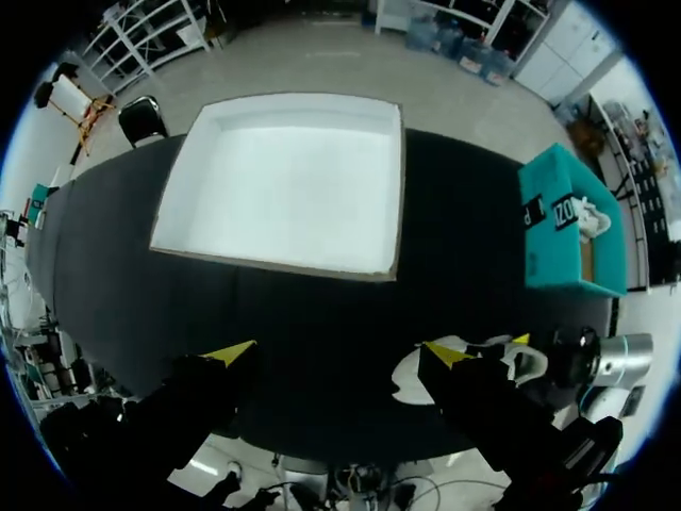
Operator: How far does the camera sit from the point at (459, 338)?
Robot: Somewhere near 33.9 centimeters.
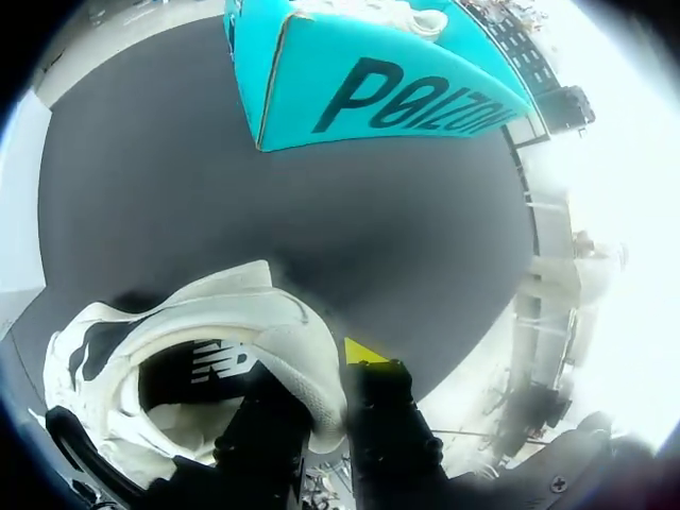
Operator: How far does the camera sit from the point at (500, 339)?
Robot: Somewhere near 176.4 centimeters.
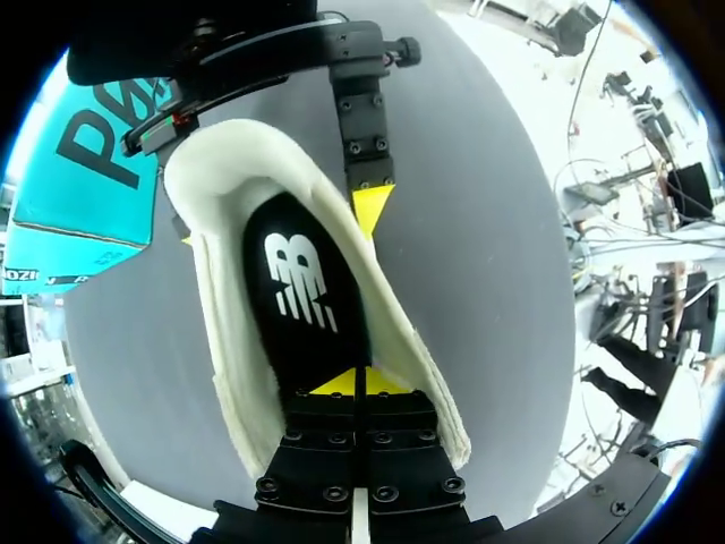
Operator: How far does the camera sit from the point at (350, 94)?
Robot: Somewhere near 7.7 centimeters.
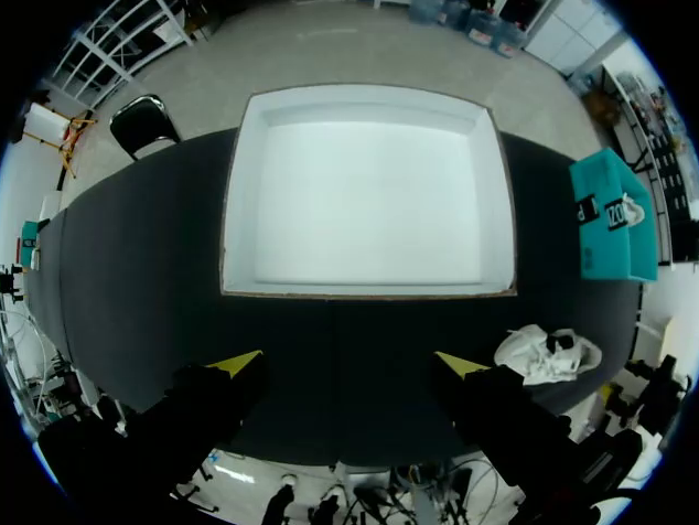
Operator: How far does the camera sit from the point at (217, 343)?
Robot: Somewhere near 34.8 centimeters.
